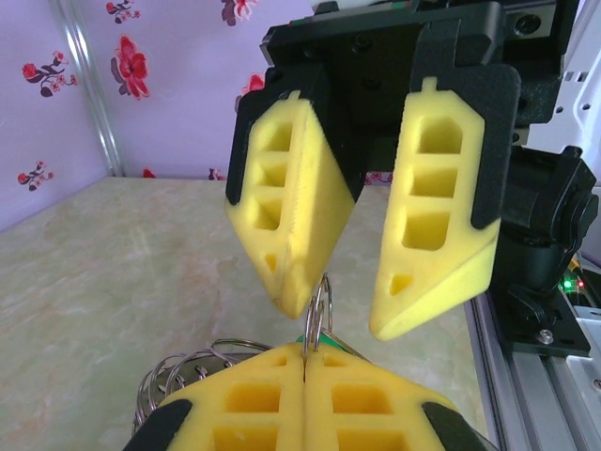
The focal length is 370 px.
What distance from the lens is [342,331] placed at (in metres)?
0.362

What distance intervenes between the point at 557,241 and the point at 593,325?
0.096m

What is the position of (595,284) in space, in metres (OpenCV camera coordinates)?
(0.317, 0.063, 0.392)

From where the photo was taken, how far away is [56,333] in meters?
0.385

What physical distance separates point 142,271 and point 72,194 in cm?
38.5

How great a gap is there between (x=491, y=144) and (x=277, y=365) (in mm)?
69

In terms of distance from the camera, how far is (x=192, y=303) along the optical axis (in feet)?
1.358

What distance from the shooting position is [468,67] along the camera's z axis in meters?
0.090

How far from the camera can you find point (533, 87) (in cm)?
11.0

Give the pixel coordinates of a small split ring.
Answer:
(319, 315)

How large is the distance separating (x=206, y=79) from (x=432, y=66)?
27.73 inches

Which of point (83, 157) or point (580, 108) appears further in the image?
point (83, 157)

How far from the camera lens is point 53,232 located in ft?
1.950

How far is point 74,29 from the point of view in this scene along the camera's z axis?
72.1 cm

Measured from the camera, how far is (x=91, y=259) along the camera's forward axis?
0.510 meters

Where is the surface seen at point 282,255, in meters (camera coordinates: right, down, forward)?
(-0.005, 0.008, 0.105)

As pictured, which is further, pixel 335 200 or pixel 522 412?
pixel 522 412

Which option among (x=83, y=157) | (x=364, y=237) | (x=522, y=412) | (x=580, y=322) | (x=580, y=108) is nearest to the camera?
(x=522, y=412)
